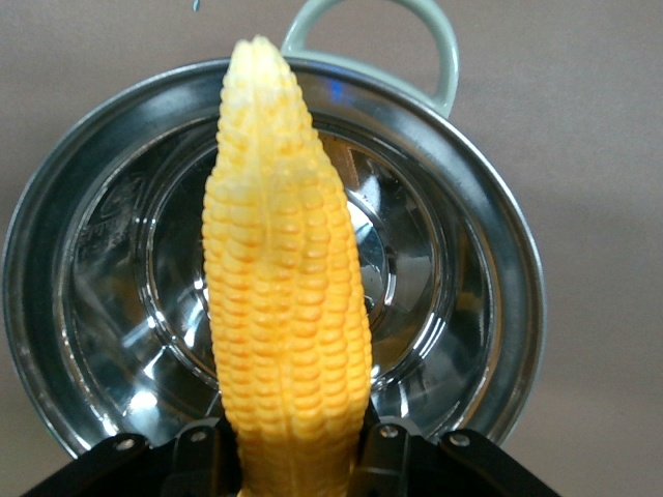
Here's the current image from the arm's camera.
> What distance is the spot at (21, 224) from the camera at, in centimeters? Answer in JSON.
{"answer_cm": 15.3}
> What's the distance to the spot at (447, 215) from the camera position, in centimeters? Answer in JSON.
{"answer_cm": 20.5}
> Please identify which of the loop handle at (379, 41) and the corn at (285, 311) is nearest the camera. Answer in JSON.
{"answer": "corn"}
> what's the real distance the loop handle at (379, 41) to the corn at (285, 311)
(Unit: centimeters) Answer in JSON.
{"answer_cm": 22.6}
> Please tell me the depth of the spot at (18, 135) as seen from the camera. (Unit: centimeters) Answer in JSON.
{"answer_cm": 28.8}
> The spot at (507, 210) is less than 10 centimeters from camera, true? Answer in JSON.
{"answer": false}
